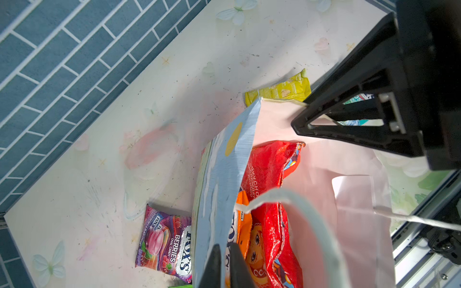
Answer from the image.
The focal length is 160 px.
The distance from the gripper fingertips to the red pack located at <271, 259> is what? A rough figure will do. 13 cm in a straight line.
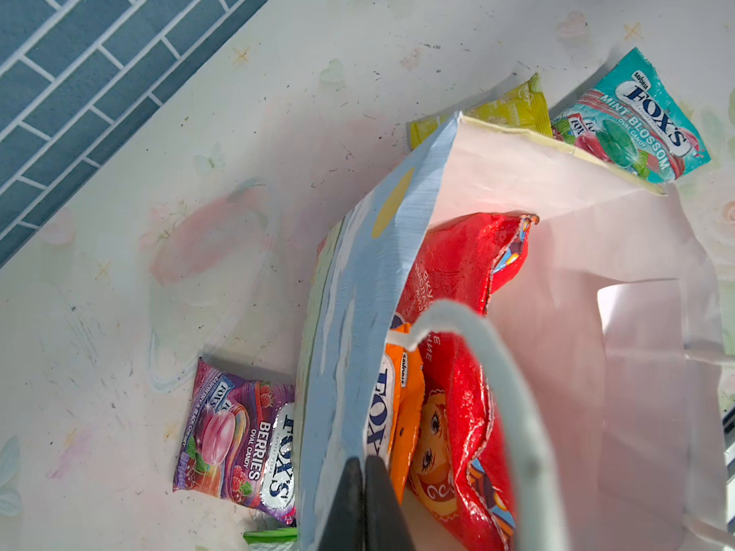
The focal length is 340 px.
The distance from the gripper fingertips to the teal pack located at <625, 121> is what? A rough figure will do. 43 cm in a straight line.
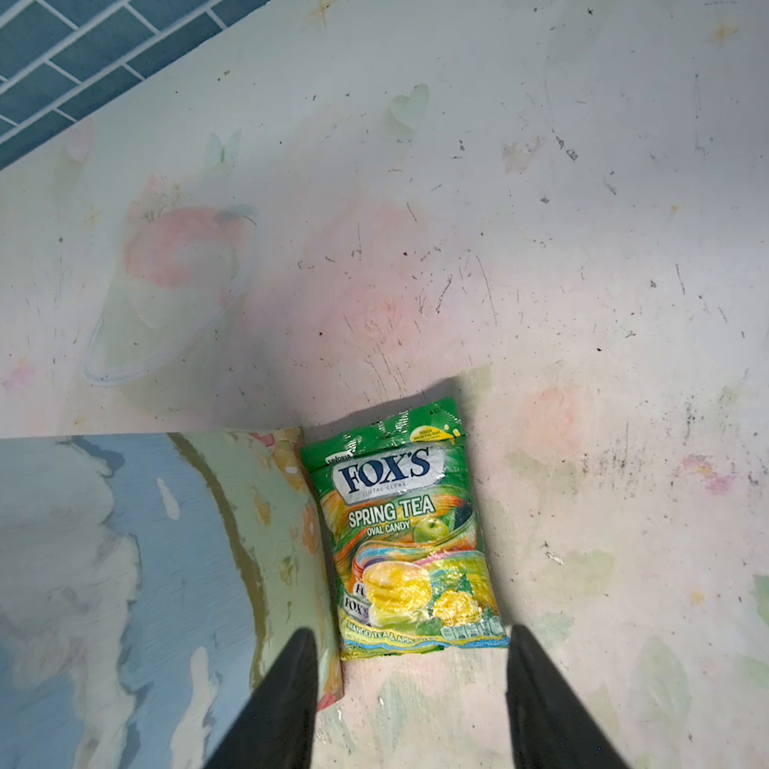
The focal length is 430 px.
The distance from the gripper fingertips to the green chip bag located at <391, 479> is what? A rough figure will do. 21 cm in a straight line.
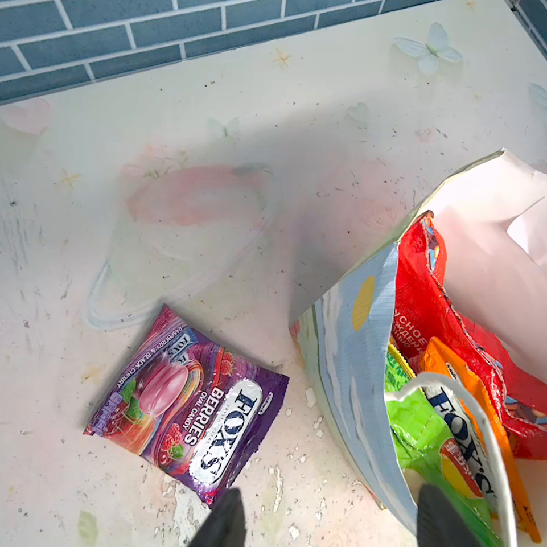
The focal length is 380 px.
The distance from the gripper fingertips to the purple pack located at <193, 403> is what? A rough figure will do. 32 cm in a straight line.
